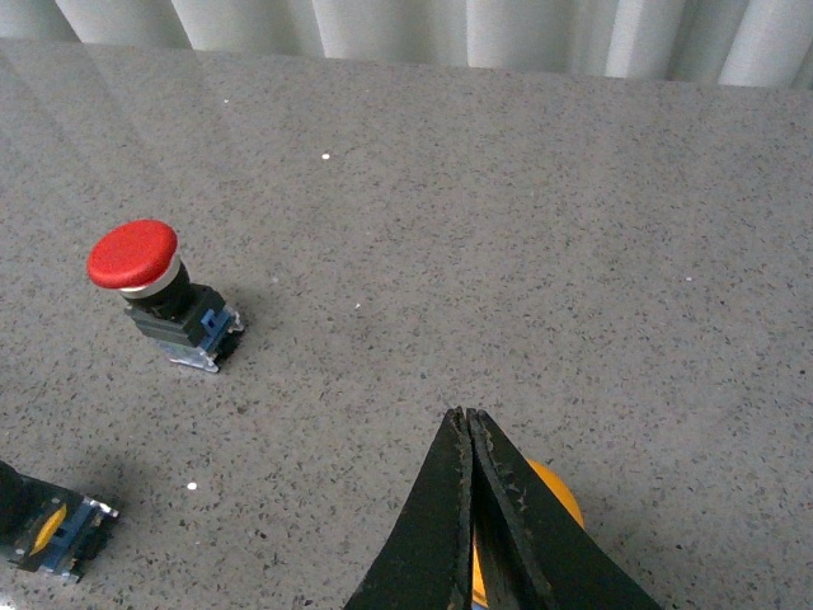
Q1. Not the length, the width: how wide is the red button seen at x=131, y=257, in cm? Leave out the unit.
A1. 3.7

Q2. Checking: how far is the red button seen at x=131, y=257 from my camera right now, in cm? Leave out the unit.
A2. 21.6

